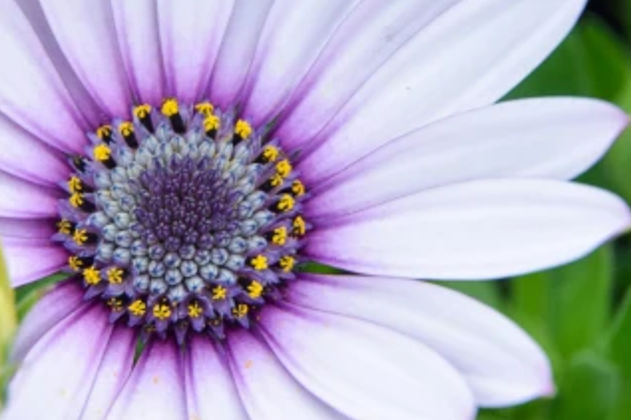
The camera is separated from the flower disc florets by 18.5 cm.
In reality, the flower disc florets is 1.6 cm wide.
